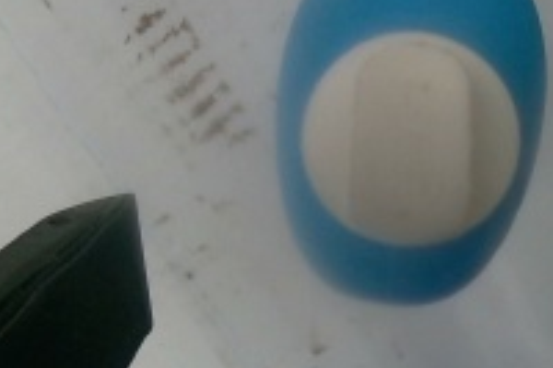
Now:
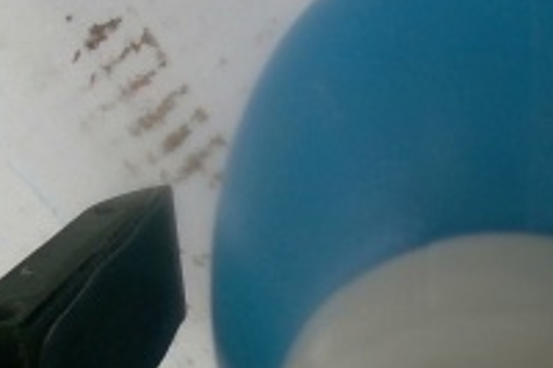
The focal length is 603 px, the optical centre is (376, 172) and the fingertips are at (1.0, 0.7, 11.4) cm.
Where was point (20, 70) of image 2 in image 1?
[82, 49]
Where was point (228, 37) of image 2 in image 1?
[248, 25]
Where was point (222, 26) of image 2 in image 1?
[244, 17]
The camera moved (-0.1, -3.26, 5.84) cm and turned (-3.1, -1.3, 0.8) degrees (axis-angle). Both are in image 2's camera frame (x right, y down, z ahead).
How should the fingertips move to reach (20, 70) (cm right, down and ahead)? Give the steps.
Match in image 1: (82, 49)
Lens distortion: small
Corrected for the turn = (82, 49) rotated by (3.1, 1.3, -0.8) degrees = (93, 20)
Disparity in x = 93 − 20 = 73 px
Pixels from centre = 93 − 376 = -283 px
Depth = (focal length × move right − pixels from centre × move ahead) / disparity = (603 × (-0.1) − (-283) × 5.84) / 73 = (-60.3 − (-1652.72)) / 73 = 1592.42 / 73 = 21.8 cm
Right of the camera = (x − centre x) × depth / focal length = (20 − 376) × 21.8 / 603 = -12.9 cm
Down from the camera = (y − centre y) × depth / focal length = (70 − 172) × 21.8 / 603 = -3.7 cm
From the fingertips = (right, down, depth) − fingertips = (-12.9, -3.7, 21.8) − (1.0, 0.7, 11.4) = (-13.9, -4.4, 10.4) cm
Would closing now pinch that exact spot? no
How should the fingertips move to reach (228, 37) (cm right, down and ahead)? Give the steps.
Match in image 1: (248, 25)
Lens distortion: small
Corrected for the turn = (248, 25) rotated by (3.1, 1.3, -0.8) degrees = (258, -8)
Disparity in y = -8 − 37 = -45 px
Pixels from centre = -8 − 172 = -180 px
Depth = (focal length × move down − pixels from centre × move ahead) / disparity = (603 × (-3.26) − (-180) × 5.84) / (-45) = (-1965.78 − (-1051.2)) / (-45) = -914.58 / (-45) = 20.3 cm
Right of the camera = (x − centre x) × depth / focal length = (228 − 376) × 20.3 / 603 = -5.0 cm
Down from the camera = (y − centre y) × depth / focal length = (37 − 172) × 20.3 / 603 = -4.5 cm
From the fingertips = (right, down, depth) − fingertips = (-5.0, -4.5, 20.3) − (1.0, 0.7, 11.4) = (-6.0, -5.2, 8.9) cm
Would closing now pinch that exact spot? no
